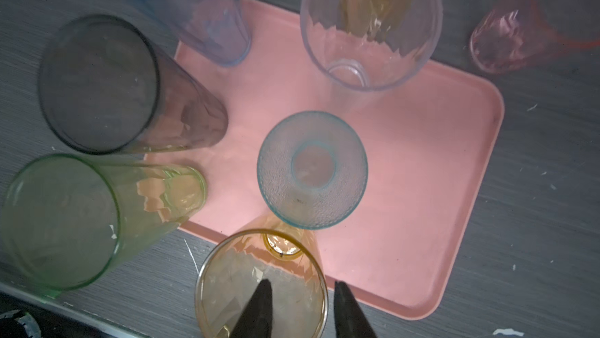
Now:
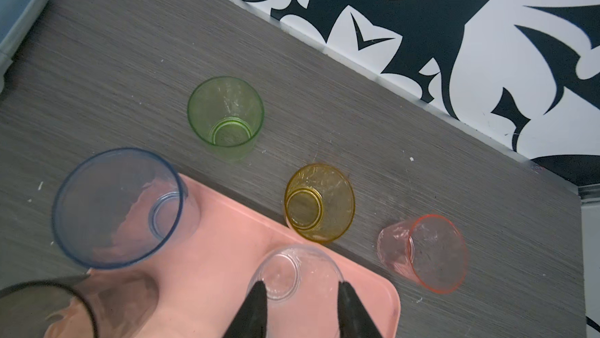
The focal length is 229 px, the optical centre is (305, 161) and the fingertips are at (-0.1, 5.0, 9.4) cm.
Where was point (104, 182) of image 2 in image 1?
out of view
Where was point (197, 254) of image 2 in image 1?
[254, 75]
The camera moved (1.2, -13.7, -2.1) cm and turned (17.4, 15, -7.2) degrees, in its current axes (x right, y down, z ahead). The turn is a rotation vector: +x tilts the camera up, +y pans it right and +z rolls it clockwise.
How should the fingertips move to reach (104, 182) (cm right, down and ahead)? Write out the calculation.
Match in image 1: out of view, so can't triangulate
Estimated depth ≈ 19.0 cm
Right of the camera = (x - centre x) * depth / focal length = (104 - 305) * 19.0 / 229 = -16.7 cm
Down from the camera = (y - centre y) * depth / focal length = (182 - 161) * 19.0 / 229 = 1.7 cm
Offset = (right, down, depth) - fingertips = (-16.7, 1.7, 19.0) - (-0.1, 5.0, 9.4) = (-16.6, -3.3, 9.6) cm
Between the fingers? no
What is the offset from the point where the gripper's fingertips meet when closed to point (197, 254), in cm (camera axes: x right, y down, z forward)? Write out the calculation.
Match in image 1: (254, 75)
Lens distortion: small, but non-square pixels can throw off triangulation
Estimated depth ≈ 29.5 cm
Right of the camera ≈ -13.8 cm
Down from the camera ≈ 11.1 cm
Offset = (right, down, depth) - fingertips = (-13.8, 11.1, 29.5) - (-0.1, 5.0, 9.4) = (-13.7, 6.1, 20.1) cm
Between the fingers? no
